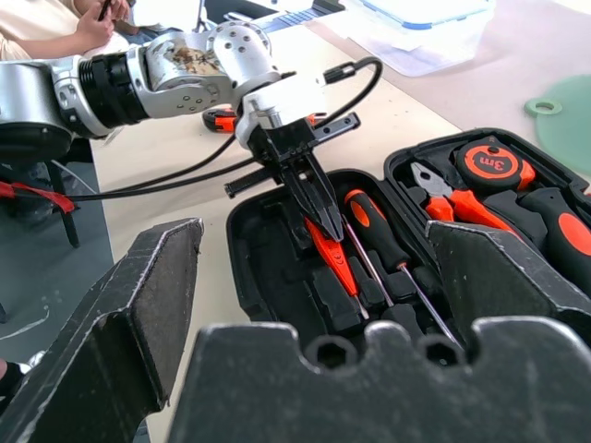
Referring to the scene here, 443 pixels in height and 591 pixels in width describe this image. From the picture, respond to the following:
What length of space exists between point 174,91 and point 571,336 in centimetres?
30.1

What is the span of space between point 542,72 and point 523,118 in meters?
0.117

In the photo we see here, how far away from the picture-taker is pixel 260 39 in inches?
11.61

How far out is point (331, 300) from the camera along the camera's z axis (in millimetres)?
256

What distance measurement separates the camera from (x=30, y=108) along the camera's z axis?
0.903ft

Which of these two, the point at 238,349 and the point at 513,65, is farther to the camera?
the point at 513,65

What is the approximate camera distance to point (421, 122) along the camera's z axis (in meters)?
0.428

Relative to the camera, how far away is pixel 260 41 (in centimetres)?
29.3

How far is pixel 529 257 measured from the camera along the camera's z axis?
69 mm

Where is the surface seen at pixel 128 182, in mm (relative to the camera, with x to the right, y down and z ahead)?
(-181, -40, 402)

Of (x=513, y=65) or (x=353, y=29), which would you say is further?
(x=353, y=29)

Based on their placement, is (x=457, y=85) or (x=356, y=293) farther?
(x=457, y=85)

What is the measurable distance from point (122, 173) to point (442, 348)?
42.6cm

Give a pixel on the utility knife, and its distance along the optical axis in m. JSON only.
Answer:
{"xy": [220, 118], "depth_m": 0.439}

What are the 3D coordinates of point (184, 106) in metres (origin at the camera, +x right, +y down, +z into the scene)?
(-0.092, -0.095, 0.311)

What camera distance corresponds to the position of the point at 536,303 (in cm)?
6.2

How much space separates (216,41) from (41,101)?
144 mm

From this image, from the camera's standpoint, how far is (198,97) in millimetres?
305
